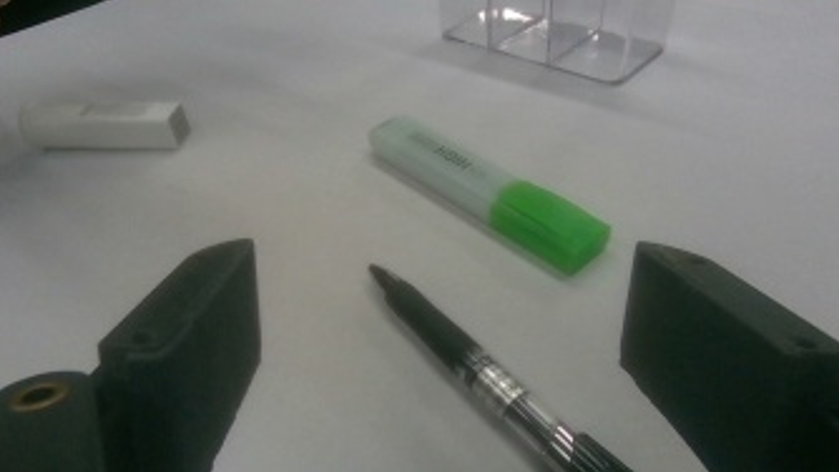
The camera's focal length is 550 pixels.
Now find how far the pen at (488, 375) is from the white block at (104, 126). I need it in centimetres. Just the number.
24.4

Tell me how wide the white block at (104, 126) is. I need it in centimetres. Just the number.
2.6

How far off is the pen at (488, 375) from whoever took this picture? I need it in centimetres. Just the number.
16.2

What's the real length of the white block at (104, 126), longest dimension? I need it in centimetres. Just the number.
9.4

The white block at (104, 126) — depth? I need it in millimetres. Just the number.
290

